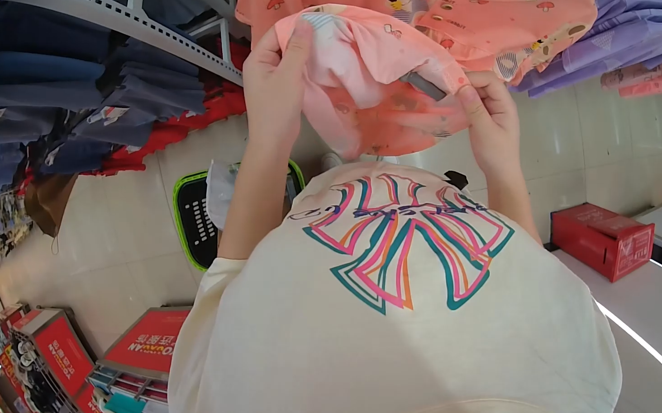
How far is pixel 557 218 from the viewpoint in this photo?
1.173 meters

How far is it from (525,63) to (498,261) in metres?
0.362

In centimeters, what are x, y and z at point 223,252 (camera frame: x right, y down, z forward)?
(-12.2, 5.0, 29.4)

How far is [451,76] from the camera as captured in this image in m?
0.210

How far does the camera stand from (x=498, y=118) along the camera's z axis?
0.716ft

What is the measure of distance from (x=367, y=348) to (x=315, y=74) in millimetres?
218

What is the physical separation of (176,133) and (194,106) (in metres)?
0.498

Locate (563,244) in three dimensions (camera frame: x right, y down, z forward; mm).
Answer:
(1258, 204, 1116)

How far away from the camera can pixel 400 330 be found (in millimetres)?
149

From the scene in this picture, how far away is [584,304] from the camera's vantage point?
141 mm

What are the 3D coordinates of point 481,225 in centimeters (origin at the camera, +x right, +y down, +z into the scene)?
(11.8, 1.5, 19.6)

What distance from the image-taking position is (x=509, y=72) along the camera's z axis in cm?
34.8

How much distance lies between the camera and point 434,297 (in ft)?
0.533

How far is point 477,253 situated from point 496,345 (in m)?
0.069

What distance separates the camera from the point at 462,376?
4.87 inches

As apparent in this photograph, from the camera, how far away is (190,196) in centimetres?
100.9

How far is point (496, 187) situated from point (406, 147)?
262mm
